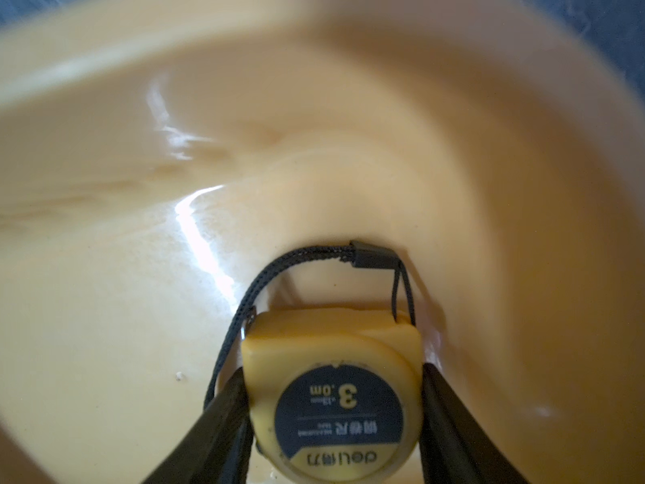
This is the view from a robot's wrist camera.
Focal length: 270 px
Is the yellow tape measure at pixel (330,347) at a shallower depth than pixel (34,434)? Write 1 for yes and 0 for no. 1
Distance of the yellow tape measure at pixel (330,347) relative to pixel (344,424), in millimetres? 21mm
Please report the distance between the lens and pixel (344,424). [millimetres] 78mm
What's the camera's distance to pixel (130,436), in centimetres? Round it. 12cm
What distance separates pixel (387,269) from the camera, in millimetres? 97mm
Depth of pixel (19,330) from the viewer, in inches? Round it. 4in
